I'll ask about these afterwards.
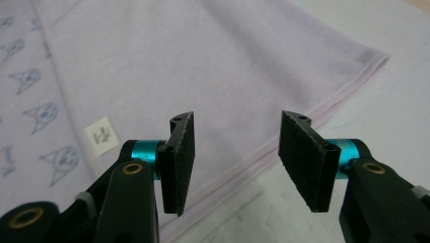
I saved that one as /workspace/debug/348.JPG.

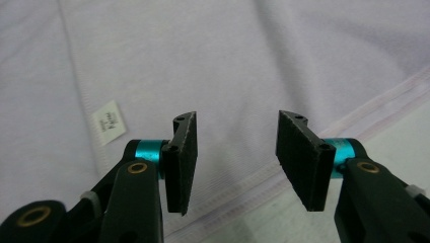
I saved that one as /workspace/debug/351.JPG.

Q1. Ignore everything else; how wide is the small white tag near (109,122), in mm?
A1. Around 17 mm across.

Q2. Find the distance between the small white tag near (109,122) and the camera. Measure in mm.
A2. The small white tag near (109,122) sits about 156 mm away.

